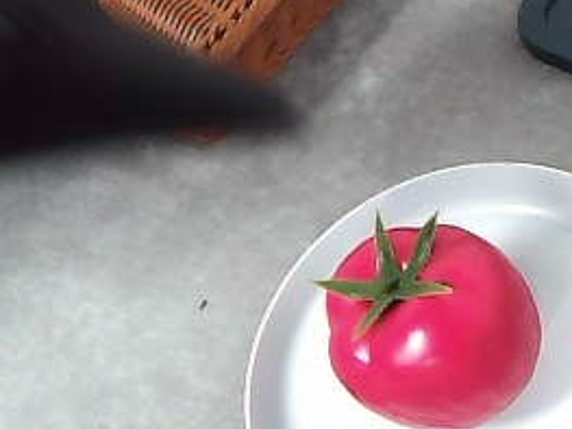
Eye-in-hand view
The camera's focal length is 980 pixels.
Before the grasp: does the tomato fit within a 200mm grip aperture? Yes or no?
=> Yes
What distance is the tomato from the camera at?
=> 342mm
